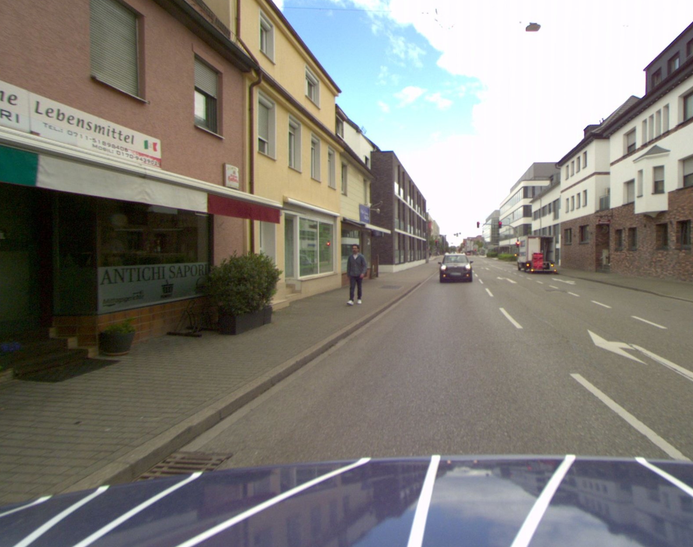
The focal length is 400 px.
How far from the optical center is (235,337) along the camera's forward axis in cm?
771

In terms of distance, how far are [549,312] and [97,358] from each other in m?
8.93

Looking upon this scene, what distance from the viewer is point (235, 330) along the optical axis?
7.74 metres

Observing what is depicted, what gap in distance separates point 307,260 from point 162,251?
476 cm

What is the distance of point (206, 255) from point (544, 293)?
11.1 meters

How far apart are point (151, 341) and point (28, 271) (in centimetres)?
186

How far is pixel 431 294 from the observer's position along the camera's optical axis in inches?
621

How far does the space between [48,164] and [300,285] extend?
8.86 metres

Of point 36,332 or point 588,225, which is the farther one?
point 588,225

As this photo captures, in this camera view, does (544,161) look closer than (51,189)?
No

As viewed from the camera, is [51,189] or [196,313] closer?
[51,189]

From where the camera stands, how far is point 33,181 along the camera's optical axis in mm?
4159

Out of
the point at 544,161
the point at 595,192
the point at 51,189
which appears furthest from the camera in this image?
the point at 544,161

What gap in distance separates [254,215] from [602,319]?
7.72 metres

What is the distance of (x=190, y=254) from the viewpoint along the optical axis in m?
9.09

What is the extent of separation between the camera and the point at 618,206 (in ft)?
70.3

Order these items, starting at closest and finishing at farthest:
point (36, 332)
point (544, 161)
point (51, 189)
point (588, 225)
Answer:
point (51, 189), point (36, 332), point (588, 225), point (544, 161)

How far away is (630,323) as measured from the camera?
24.8ft

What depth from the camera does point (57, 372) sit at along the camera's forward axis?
5.96 metres

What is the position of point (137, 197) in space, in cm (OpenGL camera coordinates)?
(-229, 89, -524)

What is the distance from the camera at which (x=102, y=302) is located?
21.7 feet

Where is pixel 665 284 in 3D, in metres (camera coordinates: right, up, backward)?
(13.60, -0.52, -14.46)

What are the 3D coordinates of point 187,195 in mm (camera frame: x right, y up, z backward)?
(-2025, 1066, -5957)
